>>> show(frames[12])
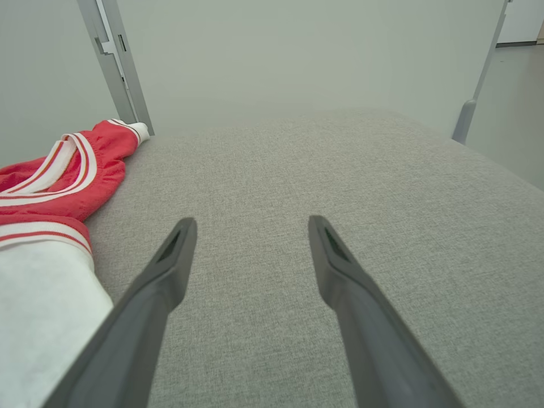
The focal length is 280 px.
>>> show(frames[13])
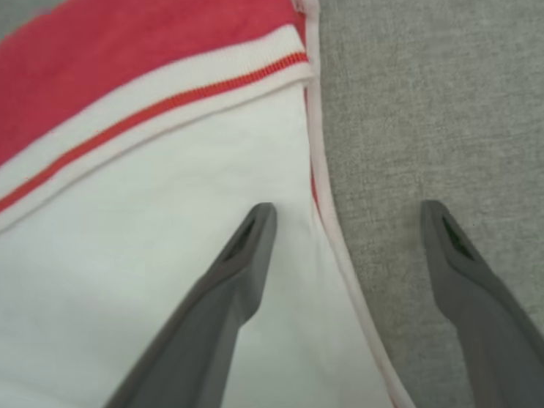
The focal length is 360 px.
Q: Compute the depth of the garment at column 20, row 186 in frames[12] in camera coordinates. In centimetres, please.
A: 25.3 cm.
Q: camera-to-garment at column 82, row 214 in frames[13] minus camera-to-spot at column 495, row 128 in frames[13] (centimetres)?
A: 2.5 cm.
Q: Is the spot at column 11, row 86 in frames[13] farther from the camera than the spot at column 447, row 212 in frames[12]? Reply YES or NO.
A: NO.
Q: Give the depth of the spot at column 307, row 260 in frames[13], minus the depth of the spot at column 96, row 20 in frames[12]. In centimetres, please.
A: -46.4 cm.
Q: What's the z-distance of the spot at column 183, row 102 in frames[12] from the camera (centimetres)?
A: 71.5 cm.
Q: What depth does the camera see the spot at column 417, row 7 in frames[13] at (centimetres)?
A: 11.0 cm.
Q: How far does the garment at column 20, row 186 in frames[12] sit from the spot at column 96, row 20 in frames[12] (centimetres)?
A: 52.1 cm.
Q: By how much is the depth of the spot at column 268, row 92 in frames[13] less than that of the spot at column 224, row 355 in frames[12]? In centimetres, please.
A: 6.6 cm.
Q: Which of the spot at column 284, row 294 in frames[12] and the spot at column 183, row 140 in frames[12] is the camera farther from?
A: The spot at column 183, row 140 in frames[12].
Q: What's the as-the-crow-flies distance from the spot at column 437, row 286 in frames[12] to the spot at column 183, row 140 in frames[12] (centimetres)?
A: 36.5 cm.
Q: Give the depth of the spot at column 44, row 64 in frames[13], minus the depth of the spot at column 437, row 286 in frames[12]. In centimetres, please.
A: -8.8 cm.
